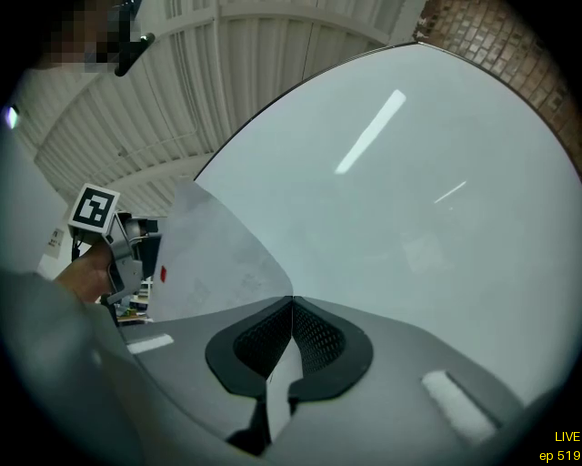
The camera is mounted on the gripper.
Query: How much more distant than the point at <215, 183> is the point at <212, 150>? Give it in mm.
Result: The point at <212, 150> is farther from the camera than the point at <215, 183> by 1135 millimetres.
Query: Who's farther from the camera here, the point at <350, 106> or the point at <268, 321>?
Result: Between the point at <350, 106> and the point at <268, 321>, the greater distance from the camera belongs to the point at <350, 106>.
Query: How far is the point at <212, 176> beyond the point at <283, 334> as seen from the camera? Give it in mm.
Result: In this image, the point at <212, 176> is behind the point at <283, 334> by roughly 288 millimetres.
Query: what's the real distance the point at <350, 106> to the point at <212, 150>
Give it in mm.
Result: Straight-line distance, the point at <350, 106> to the point at <212, 150>: 1920 millimetres.
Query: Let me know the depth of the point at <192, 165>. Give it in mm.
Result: Seen from the camera, the point at <192, 165> lies at a depth of 1471 millimetres.
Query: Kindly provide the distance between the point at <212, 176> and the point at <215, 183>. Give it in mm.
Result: The Euclidean distance from the point at <212, 176> to the point at <215, 183> measures 56 millimetres.
